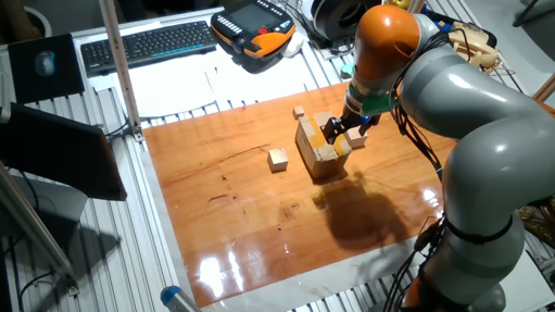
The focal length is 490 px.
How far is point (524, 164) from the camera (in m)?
0.694
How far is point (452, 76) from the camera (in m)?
0.828
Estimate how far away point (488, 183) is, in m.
0.701
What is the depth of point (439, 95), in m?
0.831
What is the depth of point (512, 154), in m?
0.696
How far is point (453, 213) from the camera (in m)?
0.788
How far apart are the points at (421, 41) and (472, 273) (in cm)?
46.4
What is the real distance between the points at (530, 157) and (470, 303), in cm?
32.7
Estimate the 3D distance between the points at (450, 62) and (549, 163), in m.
0.251
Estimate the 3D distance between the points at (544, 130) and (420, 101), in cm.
21.0
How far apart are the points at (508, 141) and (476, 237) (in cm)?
17.0
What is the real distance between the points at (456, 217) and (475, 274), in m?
0.139
